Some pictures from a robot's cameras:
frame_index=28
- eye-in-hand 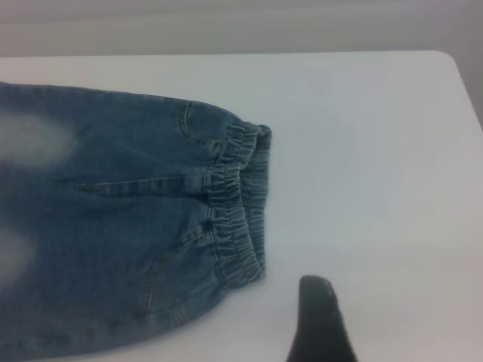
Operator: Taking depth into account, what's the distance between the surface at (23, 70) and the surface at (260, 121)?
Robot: 35.9 centimeters
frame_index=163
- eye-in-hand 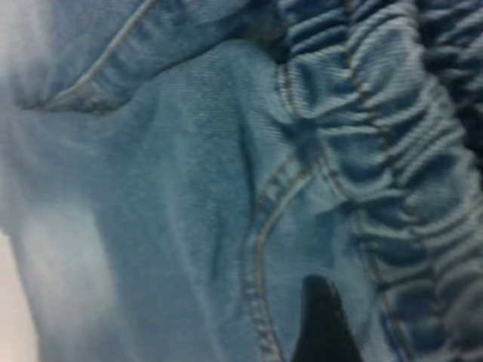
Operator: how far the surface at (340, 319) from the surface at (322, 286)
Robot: 1.7 centimeters
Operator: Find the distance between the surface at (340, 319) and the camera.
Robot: 10.0 centimeters
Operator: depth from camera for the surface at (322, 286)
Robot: 11.6 centimeters
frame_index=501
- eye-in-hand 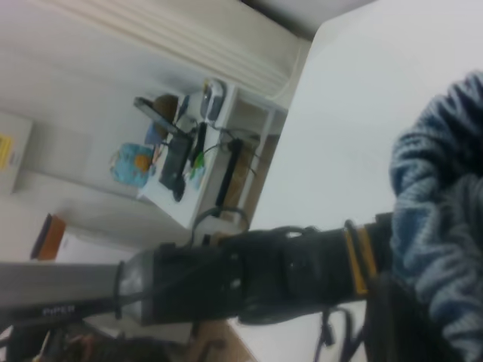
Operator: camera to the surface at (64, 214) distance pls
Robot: 274.8 centimeters
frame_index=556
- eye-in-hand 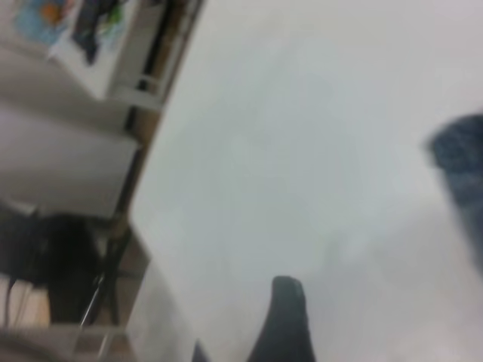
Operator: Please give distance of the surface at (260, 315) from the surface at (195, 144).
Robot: 23.6 centimeters
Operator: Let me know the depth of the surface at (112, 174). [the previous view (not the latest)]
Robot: 266.9 centimeters
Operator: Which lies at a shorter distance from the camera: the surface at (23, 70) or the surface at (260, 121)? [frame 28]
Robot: the surface at (260, 121)
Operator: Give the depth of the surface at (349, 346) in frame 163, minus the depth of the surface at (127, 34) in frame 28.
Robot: -60.0 centimeters
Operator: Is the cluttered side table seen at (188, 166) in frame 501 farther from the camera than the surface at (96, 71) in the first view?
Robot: yes
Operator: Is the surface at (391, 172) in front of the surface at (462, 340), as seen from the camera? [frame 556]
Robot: no
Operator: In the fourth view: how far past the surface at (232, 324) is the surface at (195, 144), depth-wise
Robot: 12.1 centimeters
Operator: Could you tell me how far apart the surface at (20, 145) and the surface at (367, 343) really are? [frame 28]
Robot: 46.2 centimeters
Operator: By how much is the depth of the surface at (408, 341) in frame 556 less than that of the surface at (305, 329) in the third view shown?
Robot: 33.8 centimeters
